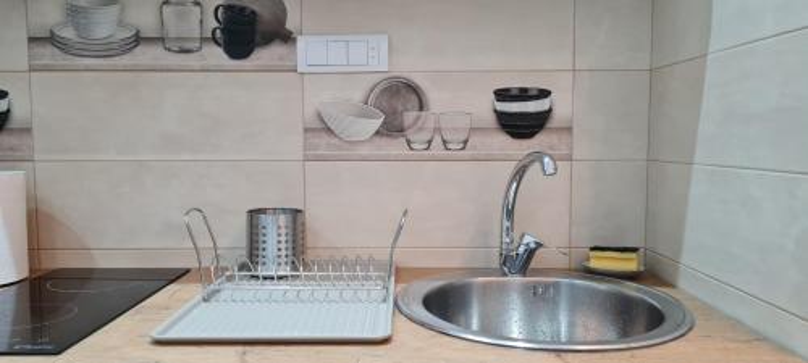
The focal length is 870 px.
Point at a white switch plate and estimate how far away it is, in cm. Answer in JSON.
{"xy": [343, 54], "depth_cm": 167.8}
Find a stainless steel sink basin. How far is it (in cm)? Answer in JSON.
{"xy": [545, 312], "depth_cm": 160.7}
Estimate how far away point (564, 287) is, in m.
1.605
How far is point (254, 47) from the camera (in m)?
1.688
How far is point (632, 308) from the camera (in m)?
1.527
